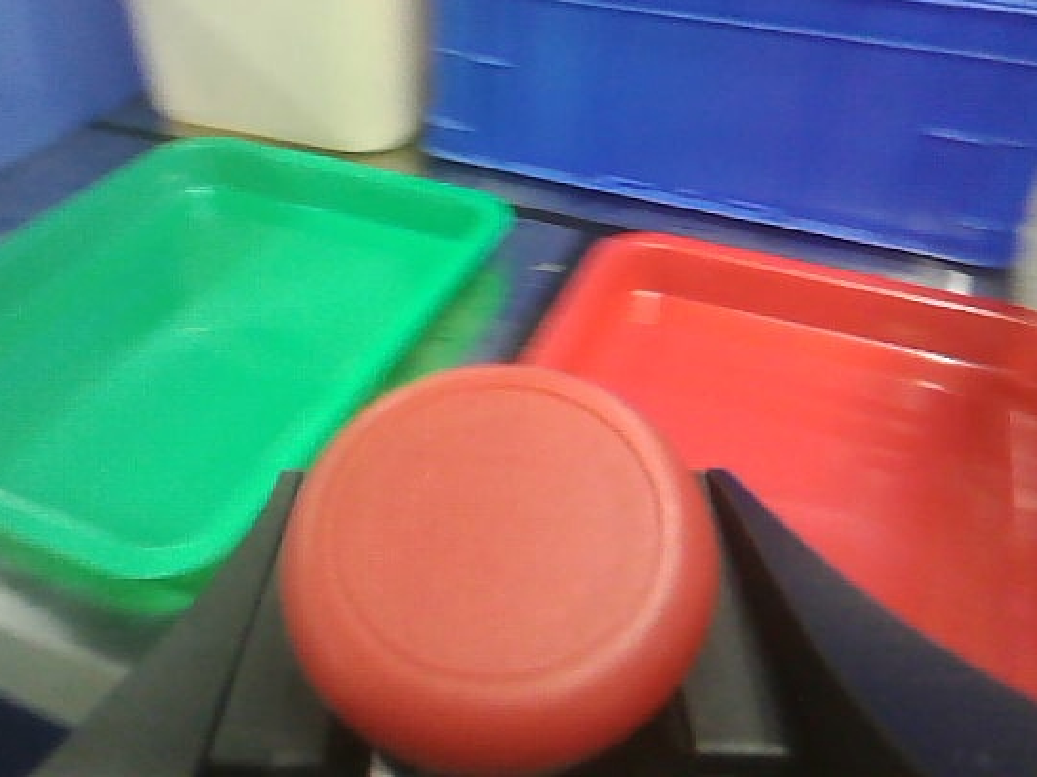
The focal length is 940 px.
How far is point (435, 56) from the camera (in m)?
0.668
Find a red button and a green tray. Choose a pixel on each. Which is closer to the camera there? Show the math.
Red button: at (498, 562), depth ≈ 8.2 cm
Green tray: at (113, 381), depth ≈ 49.7 cm
Compare the depths: 8.2 < 49.7
Closer: red button
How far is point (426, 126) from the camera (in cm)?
73.8
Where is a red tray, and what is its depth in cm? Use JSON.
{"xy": [921, 429], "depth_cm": 47.4}
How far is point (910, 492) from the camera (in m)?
0.439
